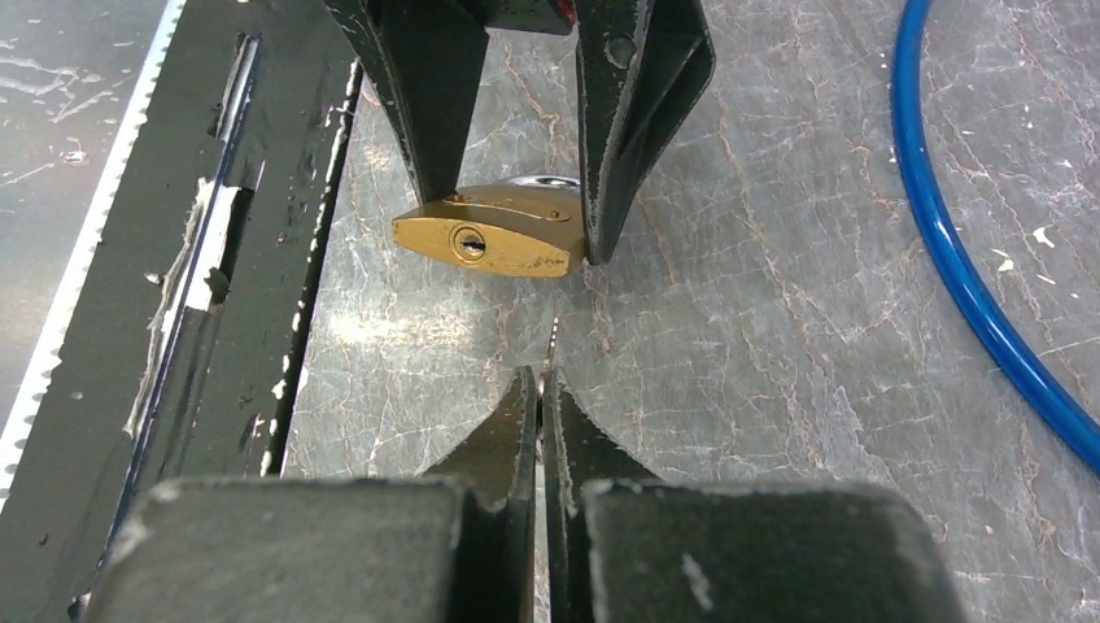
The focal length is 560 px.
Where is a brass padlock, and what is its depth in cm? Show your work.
Pixel: (502, 227)
Endpoints: (393, 226), (583, 226)
Size in pixels = 583 - 393 = 190 px
True size ≈ 6.6 cm
Depth = focal length × true size / size in pixels = 560 × 6.6 / 190 = 19.5 cm
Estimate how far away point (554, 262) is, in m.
0.182
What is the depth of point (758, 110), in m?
0.299
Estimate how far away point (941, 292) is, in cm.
26.0
